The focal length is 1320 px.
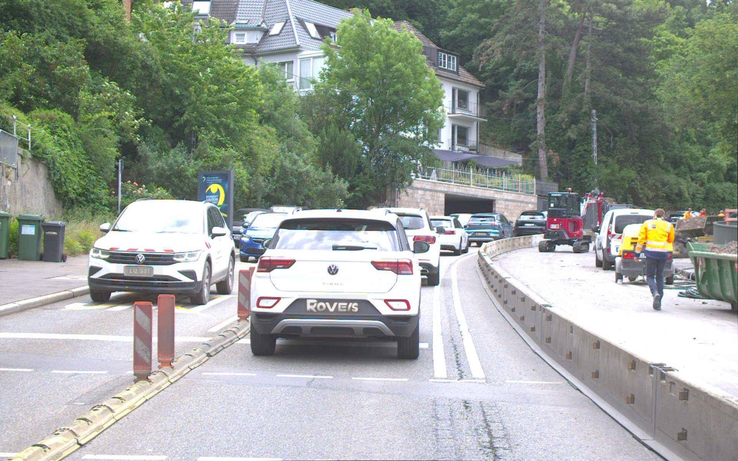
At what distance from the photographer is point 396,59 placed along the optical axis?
76303 millimetres

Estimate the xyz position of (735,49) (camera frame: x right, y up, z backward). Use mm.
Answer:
(11597, 5512, -41430)

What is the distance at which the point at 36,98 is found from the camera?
4104cm

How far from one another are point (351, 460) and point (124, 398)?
3134 millimetres

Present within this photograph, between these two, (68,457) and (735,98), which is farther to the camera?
(735,98)

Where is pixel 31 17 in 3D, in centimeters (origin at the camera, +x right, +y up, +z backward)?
(-1128, 697, -4432)

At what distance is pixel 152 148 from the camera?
46.6 meters

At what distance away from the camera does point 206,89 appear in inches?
1947

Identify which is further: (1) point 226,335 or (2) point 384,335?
(1) point 226,335

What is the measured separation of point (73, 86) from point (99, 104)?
39.2 inches

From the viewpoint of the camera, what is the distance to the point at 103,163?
4173cm

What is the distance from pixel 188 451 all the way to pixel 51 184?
100 feet

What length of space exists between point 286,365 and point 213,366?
747 millimetres

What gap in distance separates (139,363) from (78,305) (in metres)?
7.10

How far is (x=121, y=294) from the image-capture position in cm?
2114

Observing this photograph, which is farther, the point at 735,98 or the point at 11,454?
the point at 735,98

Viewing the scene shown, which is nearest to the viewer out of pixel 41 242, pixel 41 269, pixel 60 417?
pixel 60 417

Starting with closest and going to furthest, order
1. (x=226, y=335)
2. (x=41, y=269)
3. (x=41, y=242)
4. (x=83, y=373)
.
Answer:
(x=83, y=373)
(x=226, y=335)
(x=41, y=269)
(x=41, y=242)

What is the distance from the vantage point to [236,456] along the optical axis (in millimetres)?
8198

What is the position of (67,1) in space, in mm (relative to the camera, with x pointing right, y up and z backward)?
(-10292, 7678, -45292)

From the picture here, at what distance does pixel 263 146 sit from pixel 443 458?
153 feet

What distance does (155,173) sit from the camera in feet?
155

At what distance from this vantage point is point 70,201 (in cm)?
3965
